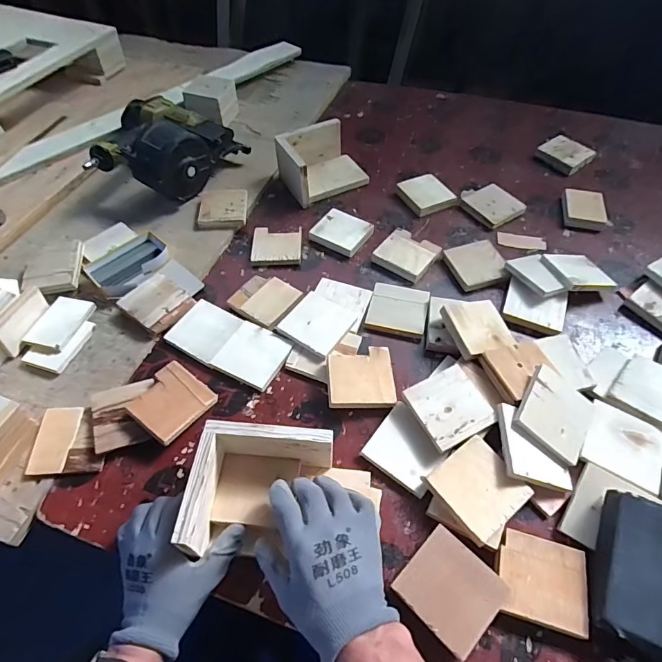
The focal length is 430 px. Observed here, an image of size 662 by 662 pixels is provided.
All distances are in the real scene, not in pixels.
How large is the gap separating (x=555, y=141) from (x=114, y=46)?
108.5 centimetres

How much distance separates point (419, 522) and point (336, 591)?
0.173 m

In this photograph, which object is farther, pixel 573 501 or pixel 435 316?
pixel 435 316

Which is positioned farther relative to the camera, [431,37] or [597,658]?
[431,37]

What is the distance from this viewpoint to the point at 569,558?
0.463m

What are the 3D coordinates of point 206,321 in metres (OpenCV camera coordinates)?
(-0.192, -0.014, 0.657)

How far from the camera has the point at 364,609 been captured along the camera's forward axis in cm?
35.7

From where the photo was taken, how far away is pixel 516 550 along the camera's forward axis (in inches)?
18.43

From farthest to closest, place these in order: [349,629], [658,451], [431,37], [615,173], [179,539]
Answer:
[431,37] > [615,173] > [658,451] > [179,539] > [349,629]

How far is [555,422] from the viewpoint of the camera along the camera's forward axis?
21.10 inches

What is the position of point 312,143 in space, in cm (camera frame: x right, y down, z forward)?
(-3.7, -38.1, 87.0)

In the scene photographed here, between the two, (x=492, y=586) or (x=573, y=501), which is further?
(x=573, y=501)

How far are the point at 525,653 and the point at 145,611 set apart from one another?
379mm

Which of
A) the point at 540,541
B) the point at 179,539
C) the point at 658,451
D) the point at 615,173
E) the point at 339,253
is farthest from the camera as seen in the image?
the point at 615,173

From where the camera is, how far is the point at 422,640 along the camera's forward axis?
0.433 metres

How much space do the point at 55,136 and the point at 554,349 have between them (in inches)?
40.77

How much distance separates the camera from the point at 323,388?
23.67 inches

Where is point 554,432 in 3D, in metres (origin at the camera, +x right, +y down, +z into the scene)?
(0.276, 0.125, 0.528)

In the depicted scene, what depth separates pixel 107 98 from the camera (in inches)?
40.03

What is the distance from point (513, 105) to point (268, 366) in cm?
88.3

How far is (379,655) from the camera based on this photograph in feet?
1.114

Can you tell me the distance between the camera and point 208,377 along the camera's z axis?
60.7 cm

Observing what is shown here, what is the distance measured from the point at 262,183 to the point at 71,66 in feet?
2.153
